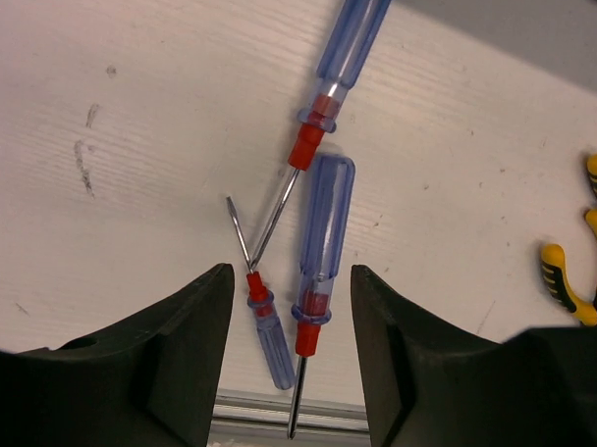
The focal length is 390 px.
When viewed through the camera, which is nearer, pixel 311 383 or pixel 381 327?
pixel 381 327

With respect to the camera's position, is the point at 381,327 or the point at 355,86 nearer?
the point at 381,327

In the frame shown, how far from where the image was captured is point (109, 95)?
17.9 cm

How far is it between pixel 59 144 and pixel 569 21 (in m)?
0.270

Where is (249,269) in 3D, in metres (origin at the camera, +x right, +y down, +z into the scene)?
(-0.027, 0.026, 0.215)

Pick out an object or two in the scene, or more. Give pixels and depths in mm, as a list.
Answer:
- small screwdriver (271, 347): 228 mm
- long screwdriver (354, 33): 175 mm
- table (136, 87): 179 mm

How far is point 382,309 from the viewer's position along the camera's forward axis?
0.311ft

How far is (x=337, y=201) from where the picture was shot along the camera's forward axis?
0.201m

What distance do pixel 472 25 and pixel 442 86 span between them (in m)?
0.033

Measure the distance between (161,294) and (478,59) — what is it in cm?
21.5

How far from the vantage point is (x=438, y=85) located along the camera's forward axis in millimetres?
203

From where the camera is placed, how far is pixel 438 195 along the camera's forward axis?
0.225 metres

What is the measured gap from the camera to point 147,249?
20.6cm

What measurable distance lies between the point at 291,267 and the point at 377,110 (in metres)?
0.099

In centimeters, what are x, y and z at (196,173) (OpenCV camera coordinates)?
(-5.2, -2.5, 19.7)

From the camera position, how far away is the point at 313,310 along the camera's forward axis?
0.716 ft

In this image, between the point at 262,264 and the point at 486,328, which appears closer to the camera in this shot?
the point at 262,264

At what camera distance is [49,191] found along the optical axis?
0.188 meters
